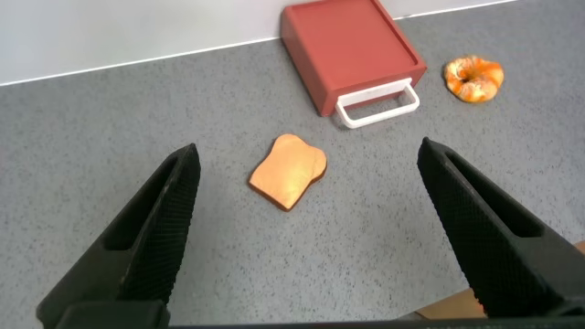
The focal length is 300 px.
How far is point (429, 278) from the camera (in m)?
0.439
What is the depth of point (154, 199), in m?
0.090
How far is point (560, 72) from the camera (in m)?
0.656
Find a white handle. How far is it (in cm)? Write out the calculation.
Location: (380, 90)
Endpoints: (373, 88), (382, 120)
Span in pixels = √((382 − 373)² + (120 − 88)²) = 33 px
Actual span ≈ 6.1 cm
Distance from the camera = focal length × actual span ÷ span in pixels = 300 × 6.1 ÷ 33 = 55.5 cm
